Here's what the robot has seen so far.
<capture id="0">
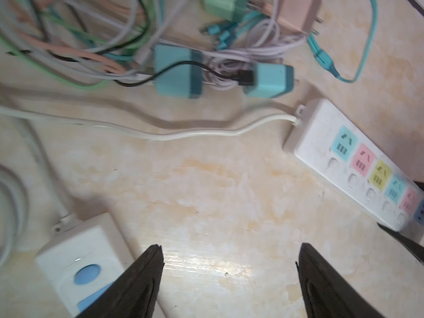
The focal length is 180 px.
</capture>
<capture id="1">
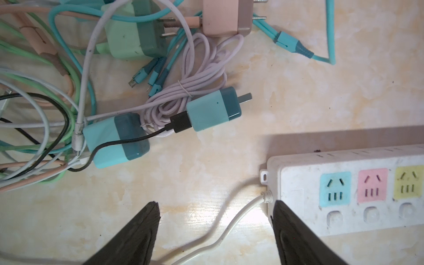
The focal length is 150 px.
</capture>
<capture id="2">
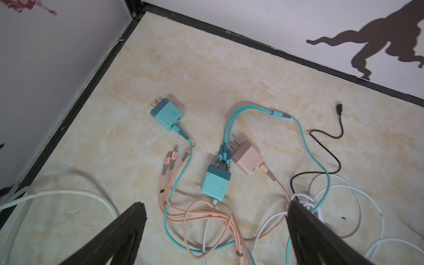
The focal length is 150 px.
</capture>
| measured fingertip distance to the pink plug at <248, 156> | 7 inches. |
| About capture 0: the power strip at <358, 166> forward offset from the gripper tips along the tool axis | 6 inches. |
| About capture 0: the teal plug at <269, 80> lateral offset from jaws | Right: 2 inches. |
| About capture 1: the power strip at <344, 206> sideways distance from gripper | Right: 5 inches. |
